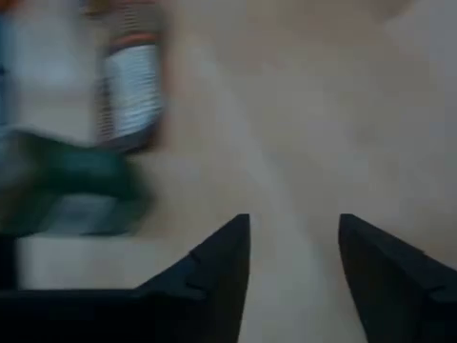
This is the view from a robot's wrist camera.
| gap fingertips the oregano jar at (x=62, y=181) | 12.0 centimeters. |
